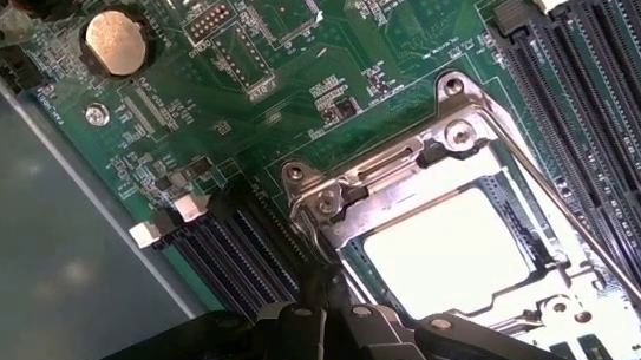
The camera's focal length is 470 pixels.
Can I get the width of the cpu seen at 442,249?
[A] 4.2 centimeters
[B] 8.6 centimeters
A
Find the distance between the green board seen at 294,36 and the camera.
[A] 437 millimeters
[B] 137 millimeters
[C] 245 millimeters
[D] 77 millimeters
B
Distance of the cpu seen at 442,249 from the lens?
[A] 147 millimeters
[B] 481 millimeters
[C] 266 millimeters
A
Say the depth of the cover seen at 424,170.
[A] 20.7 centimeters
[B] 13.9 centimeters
B
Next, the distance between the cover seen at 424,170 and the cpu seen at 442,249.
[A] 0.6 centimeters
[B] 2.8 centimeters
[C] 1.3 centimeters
B
